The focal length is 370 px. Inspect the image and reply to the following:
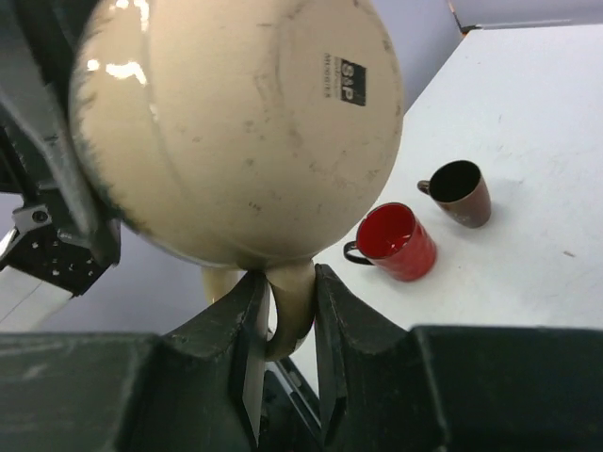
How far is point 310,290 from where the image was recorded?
0.400 ft

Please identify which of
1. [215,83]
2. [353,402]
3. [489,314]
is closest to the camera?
[353,402]

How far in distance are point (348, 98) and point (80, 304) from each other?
673 millimetres

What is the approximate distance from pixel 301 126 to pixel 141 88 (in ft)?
0.136

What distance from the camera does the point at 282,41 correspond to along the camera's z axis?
0.297ft

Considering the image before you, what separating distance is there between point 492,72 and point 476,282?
395 mm

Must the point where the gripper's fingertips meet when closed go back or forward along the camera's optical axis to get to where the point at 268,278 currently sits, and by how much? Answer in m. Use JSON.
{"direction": "back", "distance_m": 0.029}

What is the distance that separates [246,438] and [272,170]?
0.218 feet

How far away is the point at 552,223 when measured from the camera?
0.449 m

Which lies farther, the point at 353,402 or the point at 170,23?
the point at 170,23

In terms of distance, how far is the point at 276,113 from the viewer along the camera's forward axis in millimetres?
91

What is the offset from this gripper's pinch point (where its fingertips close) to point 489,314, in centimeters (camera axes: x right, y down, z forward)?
(23.1, 9.0, 29.3)

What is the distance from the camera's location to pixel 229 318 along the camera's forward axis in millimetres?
88

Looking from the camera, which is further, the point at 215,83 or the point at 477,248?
the point at 477,248

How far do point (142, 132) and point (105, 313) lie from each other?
25.94 inches

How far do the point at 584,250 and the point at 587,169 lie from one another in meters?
0.111

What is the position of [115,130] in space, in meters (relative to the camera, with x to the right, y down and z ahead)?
(-0.048, -0.025, 0.097)

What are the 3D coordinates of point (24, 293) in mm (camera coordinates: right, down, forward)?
(-199, 50, 266)

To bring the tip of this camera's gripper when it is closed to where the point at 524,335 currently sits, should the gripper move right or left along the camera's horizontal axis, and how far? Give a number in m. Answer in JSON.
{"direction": "right", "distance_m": 0.024}

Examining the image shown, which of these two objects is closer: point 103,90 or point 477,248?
point 103,90

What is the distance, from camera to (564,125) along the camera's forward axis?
503 mm

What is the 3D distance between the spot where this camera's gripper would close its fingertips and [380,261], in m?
0.361

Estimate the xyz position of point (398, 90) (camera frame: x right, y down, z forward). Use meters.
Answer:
(0.030, -0.041, 0.113)

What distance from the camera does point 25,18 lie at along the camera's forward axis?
14.3 cm

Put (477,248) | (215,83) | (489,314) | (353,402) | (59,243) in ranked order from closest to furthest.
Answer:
(353,402) < (215,83) < (59,243) < (489,314) < (477,248)

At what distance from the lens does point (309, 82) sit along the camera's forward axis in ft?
0.308

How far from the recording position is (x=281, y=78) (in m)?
0.090
